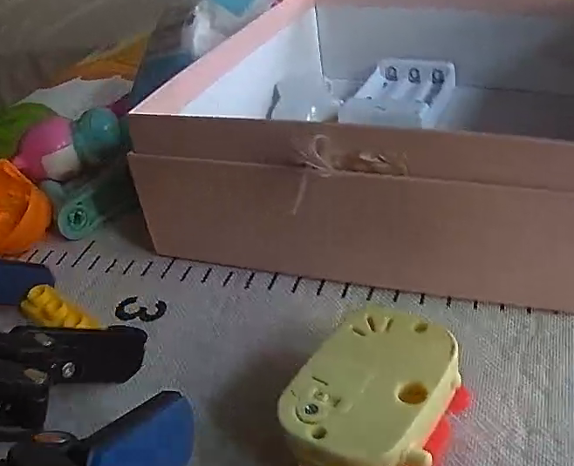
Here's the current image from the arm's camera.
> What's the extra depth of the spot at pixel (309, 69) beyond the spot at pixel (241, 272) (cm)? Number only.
13.2
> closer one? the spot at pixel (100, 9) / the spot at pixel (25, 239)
spot at pixel (25, 239)
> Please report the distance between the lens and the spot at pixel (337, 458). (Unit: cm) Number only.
15.9
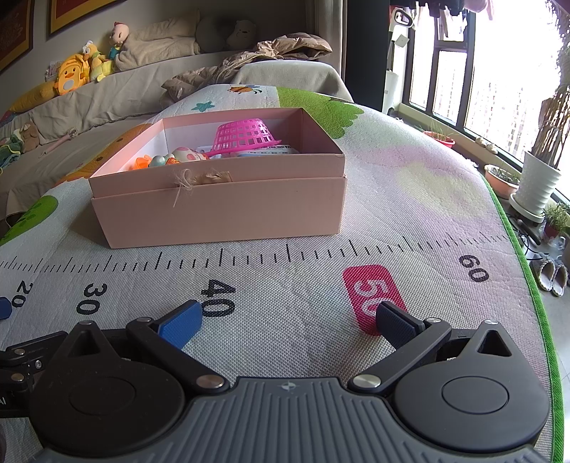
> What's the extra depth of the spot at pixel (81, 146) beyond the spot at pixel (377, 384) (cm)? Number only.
71.4
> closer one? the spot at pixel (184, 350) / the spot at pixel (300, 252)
spot at pixel (184, 350)
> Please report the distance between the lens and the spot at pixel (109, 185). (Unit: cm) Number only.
16.2
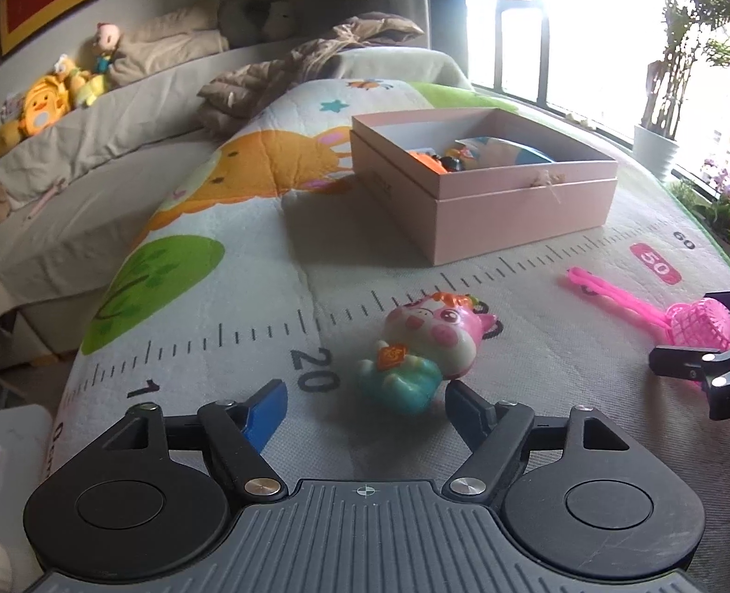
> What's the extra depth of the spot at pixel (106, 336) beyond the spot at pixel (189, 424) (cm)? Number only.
12.0
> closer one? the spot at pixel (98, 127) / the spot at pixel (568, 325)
spot at pixel (568, 325)
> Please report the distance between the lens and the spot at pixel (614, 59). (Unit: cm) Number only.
158.0
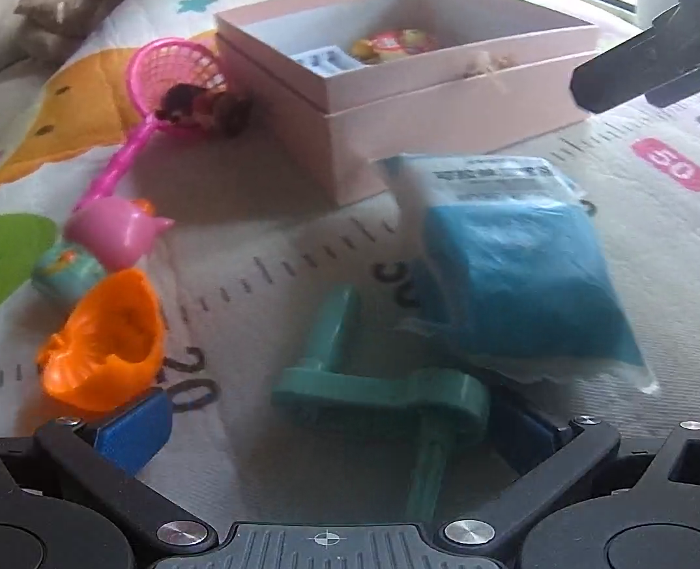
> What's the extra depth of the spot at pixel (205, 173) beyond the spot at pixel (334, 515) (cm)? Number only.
14.0
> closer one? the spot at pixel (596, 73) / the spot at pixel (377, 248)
spot at pixel (596, 73)
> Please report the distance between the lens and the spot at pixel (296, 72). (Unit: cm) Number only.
21.5
